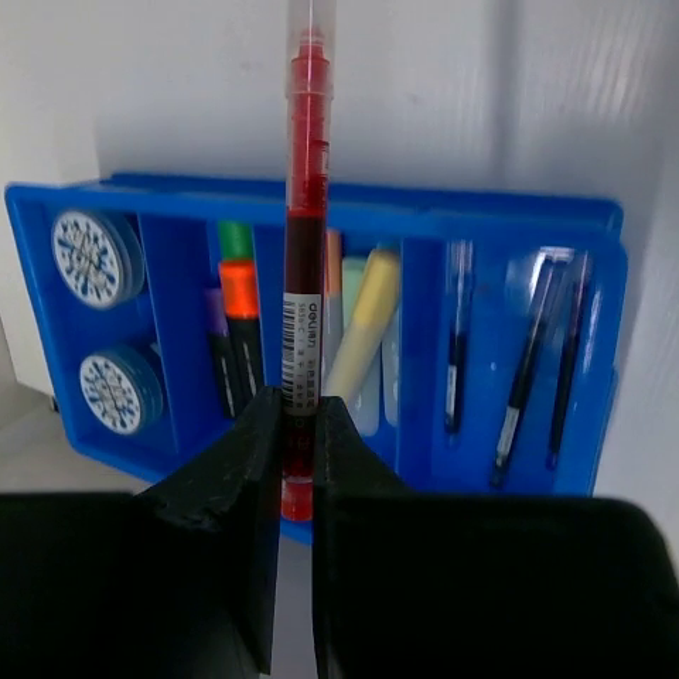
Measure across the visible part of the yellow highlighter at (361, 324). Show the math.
Physical size ~ 2.0 cm
Endpoints: (350, 321), (383, 332)
Apparent size = sqrt((383 - 350)**2 + (332 - 321)**2) = 35 px
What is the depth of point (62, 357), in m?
0.39
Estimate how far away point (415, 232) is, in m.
0.22
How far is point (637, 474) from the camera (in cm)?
30.1
